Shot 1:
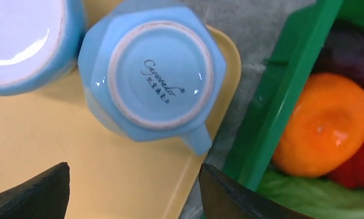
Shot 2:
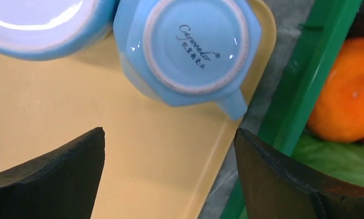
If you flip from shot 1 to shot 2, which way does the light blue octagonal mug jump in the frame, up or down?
up
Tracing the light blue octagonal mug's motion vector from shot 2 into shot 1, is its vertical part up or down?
down
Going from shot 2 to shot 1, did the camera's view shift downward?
no
